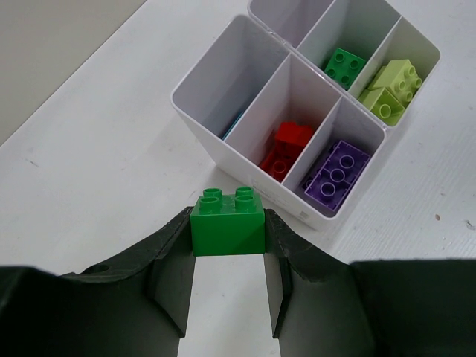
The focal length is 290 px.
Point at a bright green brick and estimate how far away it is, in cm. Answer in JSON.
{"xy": [227, 223], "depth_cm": 12.2}
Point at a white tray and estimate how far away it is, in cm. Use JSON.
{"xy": [260, 71], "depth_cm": 27.5}
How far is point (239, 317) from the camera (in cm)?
28.3
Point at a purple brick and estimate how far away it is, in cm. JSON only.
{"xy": [332, 182], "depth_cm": 26.5}
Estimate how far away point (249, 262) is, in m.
0.30
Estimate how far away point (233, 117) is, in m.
0.31
